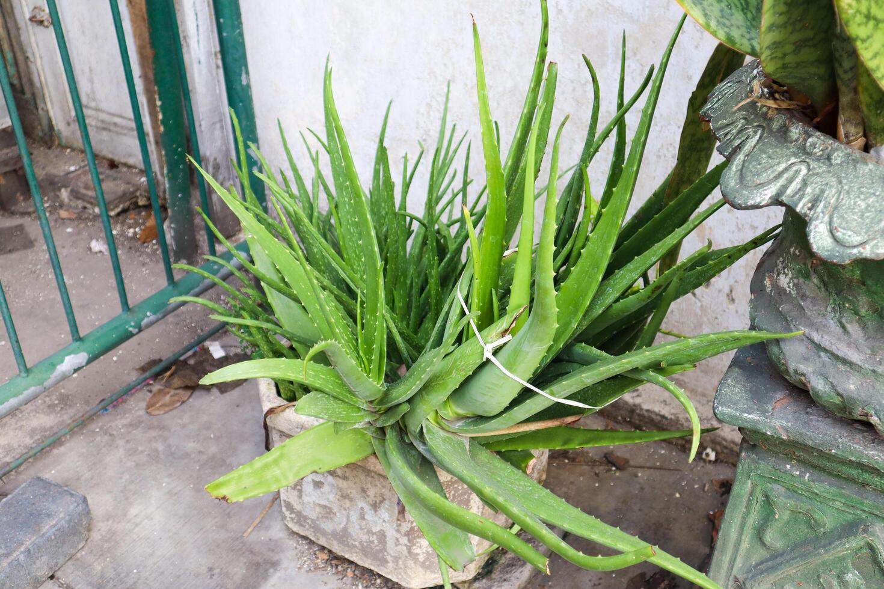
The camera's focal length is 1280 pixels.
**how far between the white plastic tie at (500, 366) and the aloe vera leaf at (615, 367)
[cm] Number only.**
12

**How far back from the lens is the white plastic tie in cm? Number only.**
137

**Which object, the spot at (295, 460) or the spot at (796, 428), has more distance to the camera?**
spot at (295, 460)

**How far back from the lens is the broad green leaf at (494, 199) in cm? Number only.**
137

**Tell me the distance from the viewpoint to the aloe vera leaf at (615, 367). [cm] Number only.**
135

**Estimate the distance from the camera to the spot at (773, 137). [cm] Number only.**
123

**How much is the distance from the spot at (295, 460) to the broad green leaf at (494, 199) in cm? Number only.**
42

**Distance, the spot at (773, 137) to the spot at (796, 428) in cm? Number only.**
30

